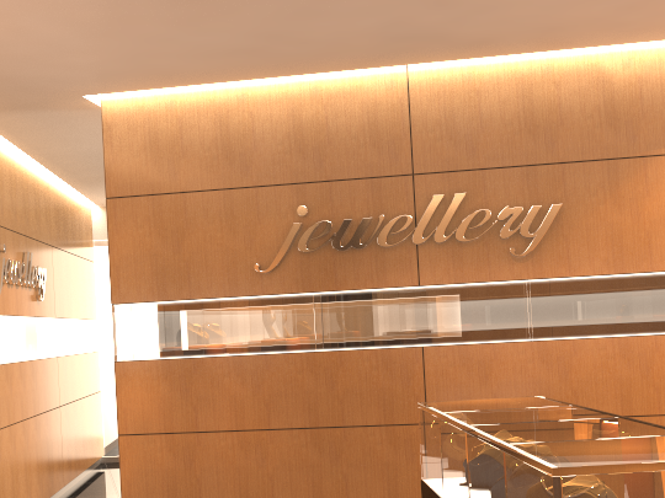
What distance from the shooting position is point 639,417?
279 inches

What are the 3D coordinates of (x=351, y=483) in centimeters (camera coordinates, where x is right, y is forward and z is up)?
(13, 728, -158)

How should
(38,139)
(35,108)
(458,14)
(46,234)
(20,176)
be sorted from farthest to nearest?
(46,234)
(20,176)
(38,139)
(35,108)
(458,14)

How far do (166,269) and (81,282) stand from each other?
5674mm

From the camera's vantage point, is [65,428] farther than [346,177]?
Yes

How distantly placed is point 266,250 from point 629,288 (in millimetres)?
2393

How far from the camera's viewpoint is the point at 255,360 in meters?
7.41

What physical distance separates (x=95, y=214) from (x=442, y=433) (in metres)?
10.1

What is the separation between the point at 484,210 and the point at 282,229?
1.35 metres

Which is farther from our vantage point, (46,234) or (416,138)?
(46,234)

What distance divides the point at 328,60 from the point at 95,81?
1541 millimetres

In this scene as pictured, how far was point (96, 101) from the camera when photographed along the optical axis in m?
7.89

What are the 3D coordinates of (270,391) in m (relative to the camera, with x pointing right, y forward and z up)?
(-0.42, 7.39, -0.97)

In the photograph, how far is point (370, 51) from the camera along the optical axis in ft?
22.6

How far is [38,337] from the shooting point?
33.6ft

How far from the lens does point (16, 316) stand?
30.8ft

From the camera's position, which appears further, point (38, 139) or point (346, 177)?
point (38, 139)

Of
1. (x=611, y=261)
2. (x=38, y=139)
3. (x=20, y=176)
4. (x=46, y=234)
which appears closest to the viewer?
(x=611, y=261)

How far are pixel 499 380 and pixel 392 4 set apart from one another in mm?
2638

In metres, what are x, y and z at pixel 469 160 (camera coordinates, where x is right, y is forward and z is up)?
(0.90, 7.32, 0.58)

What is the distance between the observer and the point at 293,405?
7364 millimetres

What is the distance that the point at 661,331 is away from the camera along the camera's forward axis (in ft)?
23.3

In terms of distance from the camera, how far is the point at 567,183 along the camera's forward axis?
723 cm
